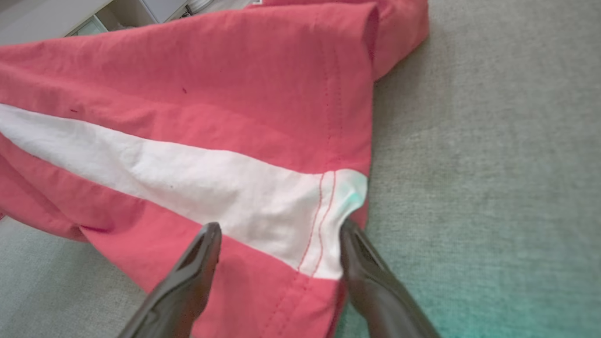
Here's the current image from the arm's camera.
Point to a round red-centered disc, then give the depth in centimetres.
I don't see any round red-centered disc in this image.
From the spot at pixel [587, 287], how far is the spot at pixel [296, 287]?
The distance is about 8.1 cm.
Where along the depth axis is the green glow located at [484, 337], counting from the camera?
The depth is 7.6 cm.
